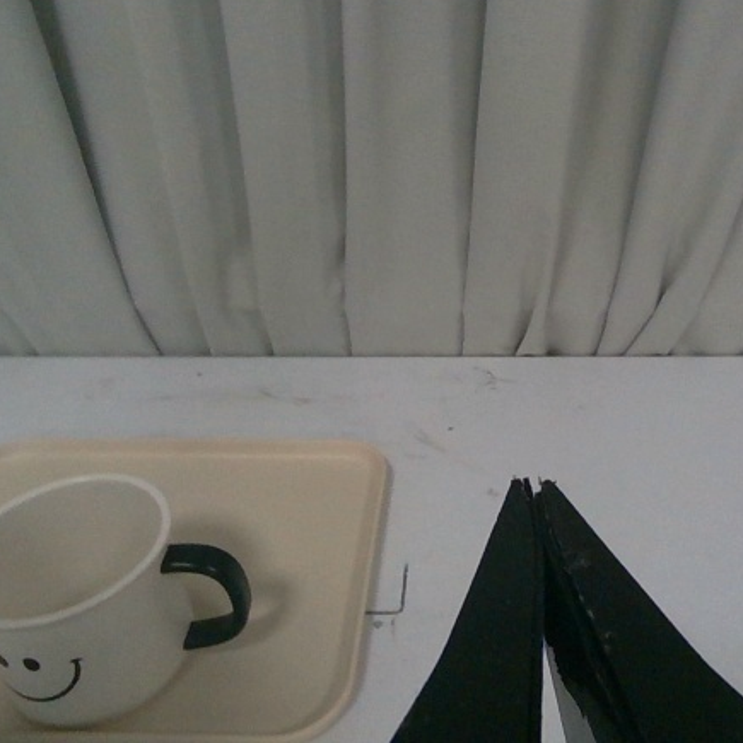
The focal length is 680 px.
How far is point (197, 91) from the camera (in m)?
0.45
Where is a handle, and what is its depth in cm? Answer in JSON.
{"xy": [200, 559], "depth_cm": 30.5}
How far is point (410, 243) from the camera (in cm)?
53.0
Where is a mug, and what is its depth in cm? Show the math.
Pixel: (70, 554)
Edges: (31, 491), (162, 687)
Apparent span = √((162 − 31)² + (687 − 491)²) = 236 px
Physical span ≈ 11.3 cm
Distance = focal length × physical span / apparent span = 680 × 11.3 / 236 = 32.6 cm
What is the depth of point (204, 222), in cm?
50.3
